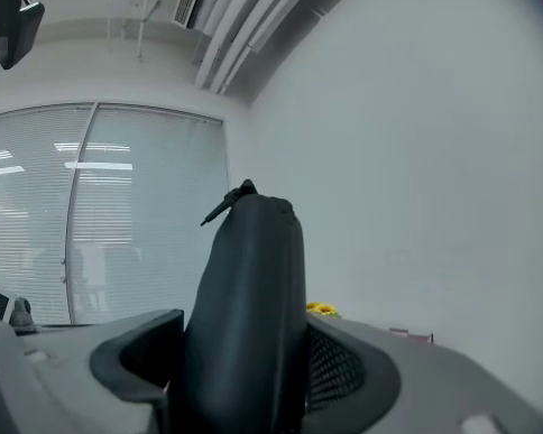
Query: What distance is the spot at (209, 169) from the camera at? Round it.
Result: Around 1.20 meters.
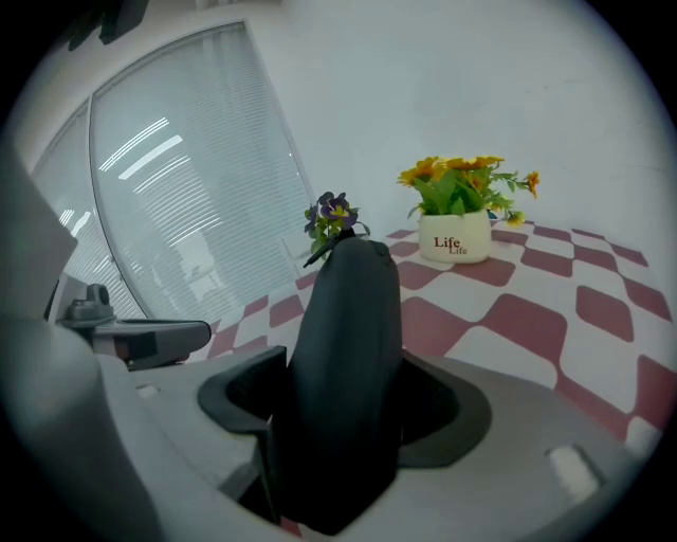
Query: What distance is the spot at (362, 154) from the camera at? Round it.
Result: Around 0.64 meters.
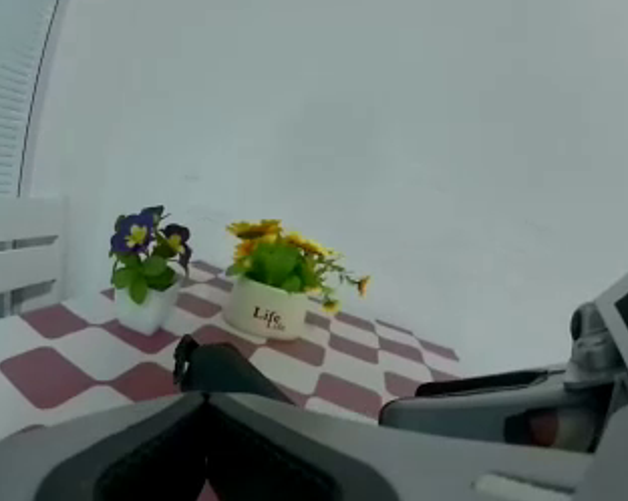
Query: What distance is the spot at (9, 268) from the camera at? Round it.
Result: Around 0.47 meters.
